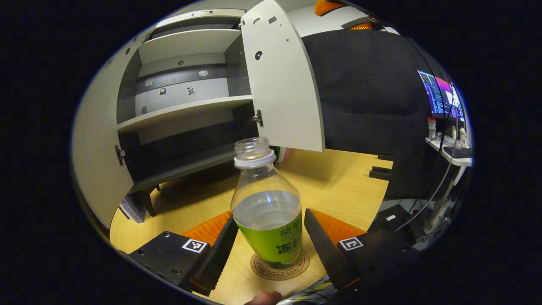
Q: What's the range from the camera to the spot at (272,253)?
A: It's 108 mm away.
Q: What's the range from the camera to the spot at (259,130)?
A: It's 446 mm away.
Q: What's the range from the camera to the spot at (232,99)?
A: It's 377 mm away.
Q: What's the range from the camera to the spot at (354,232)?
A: It's 81 mm away.
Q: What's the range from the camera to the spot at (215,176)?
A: It's 581 mm away.
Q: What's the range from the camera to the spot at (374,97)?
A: It's 774 mm away.
